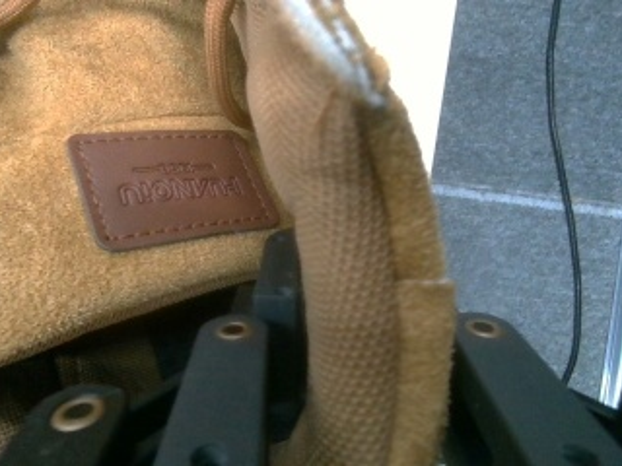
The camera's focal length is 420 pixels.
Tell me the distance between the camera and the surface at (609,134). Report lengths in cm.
81.0 centimeters
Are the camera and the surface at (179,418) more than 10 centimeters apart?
no
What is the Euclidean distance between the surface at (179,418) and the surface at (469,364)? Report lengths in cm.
4.3 centimeters
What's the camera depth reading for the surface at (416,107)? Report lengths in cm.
18.2 centimeters
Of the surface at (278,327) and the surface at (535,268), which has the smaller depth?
the surface at (278,327)
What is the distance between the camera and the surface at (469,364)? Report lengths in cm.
6.5 centimeters
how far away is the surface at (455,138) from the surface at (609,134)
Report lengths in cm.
27.4 centimeters
